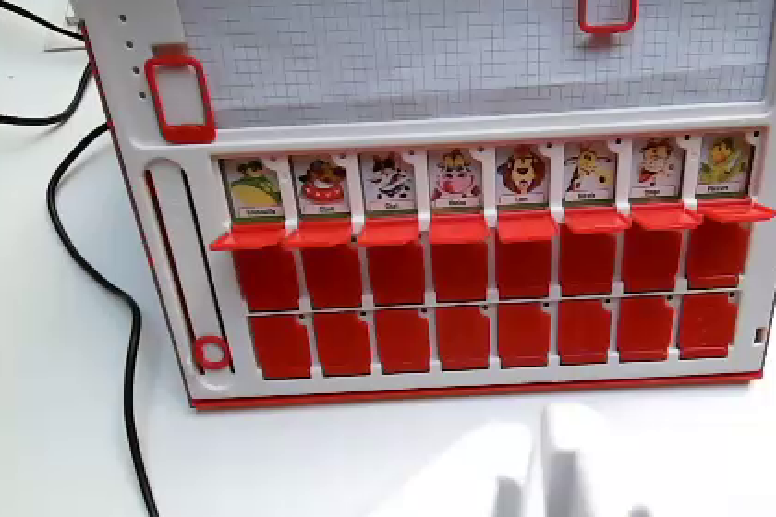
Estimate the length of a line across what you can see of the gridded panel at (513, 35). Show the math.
Real size ~ 24.2 cm
Opposite edges: (192, 51), (774, 22)
Apparent size = sqrt((774 - 192)**2 + (51 - 22)**2) = 583 px
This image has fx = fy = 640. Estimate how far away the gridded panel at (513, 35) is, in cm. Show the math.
Depth = focal length * real size / apparent size = 640 * 24.2 / 583 = 26.6 cm
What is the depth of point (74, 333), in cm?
36.4
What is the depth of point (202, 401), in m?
0.342
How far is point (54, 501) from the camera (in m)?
0.328
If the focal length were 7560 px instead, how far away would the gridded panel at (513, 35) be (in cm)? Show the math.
Depth = focal length * real size / apparent size = 7560 * 24.2 / 583 = 313.8 cm
